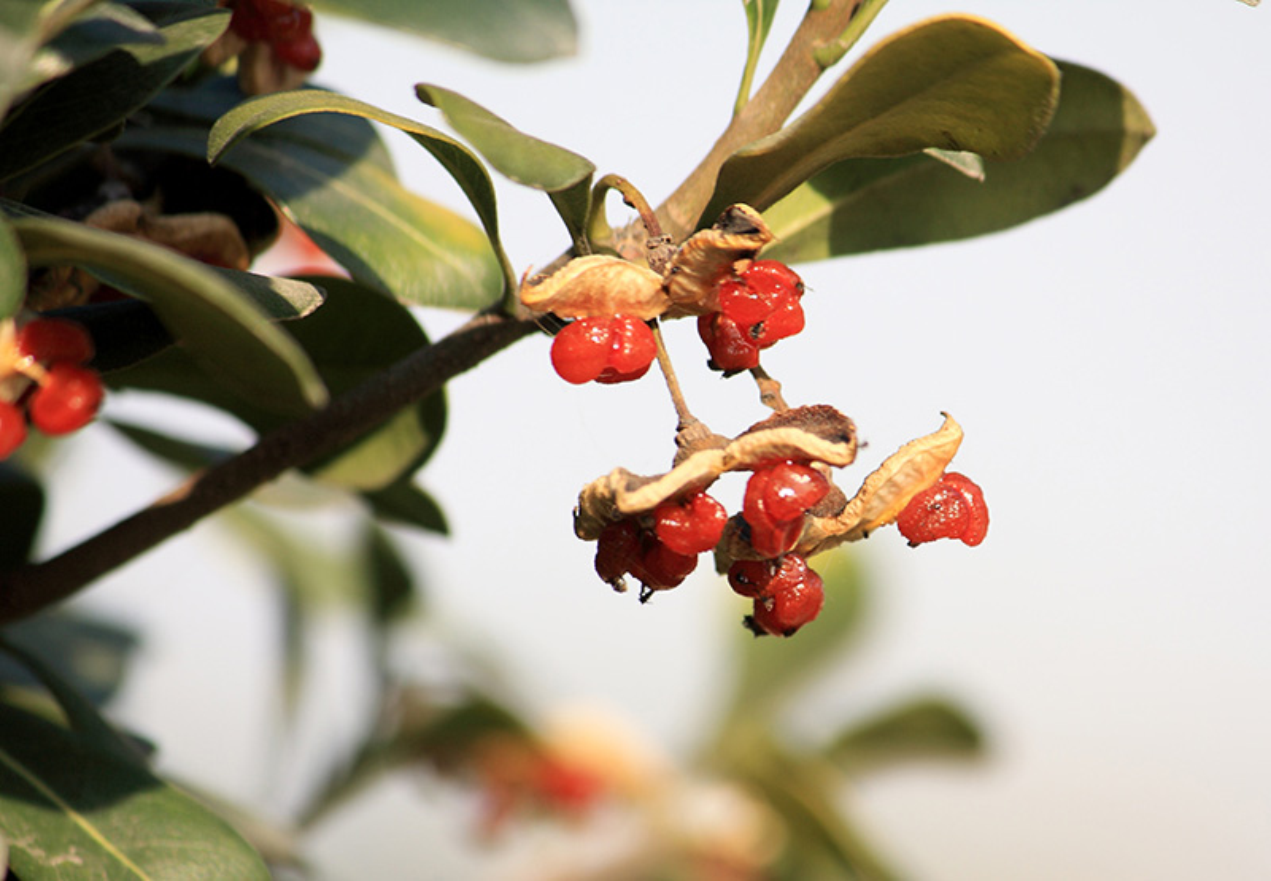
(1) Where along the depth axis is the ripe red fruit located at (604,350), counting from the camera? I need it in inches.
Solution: 6.8 inches.
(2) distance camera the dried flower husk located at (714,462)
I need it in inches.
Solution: 6.6 inches.
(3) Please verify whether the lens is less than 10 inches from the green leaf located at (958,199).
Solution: Yes.
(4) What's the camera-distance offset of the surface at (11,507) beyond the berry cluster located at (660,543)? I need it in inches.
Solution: 2.6 inches.
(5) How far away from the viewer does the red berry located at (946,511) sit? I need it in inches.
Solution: 7.2 inches.
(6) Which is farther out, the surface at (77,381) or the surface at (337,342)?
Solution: The surface at (337,342).
